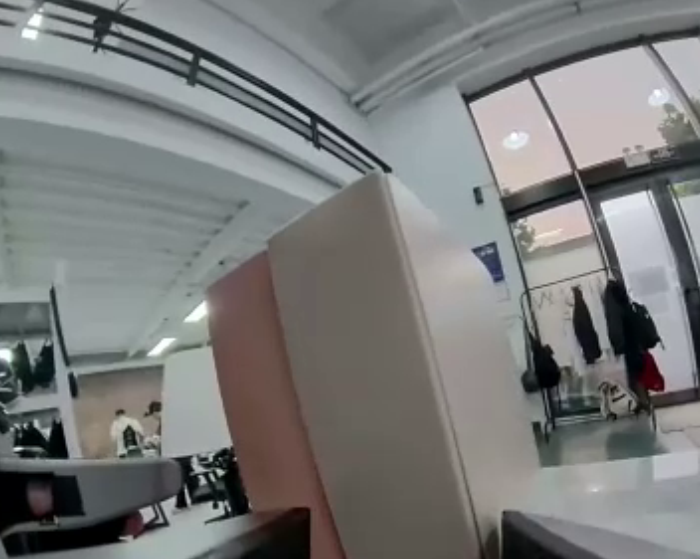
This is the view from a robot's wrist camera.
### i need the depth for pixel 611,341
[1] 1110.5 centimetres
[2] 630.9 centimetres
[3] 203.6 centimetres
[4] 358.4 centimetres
[3]

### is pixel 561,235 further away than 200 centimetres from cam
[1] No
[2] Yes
[2]

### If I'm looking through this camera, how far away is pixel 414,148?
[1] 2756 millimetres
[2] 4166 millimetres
[2]

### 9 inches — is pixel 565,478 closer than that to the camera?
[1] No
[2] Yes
[1]

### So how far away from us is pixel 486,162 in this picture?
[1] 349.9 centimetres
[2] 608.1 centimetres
[1]

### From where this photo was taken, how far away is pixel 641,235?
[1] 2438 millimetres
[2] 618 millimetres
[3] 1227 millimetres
[1]

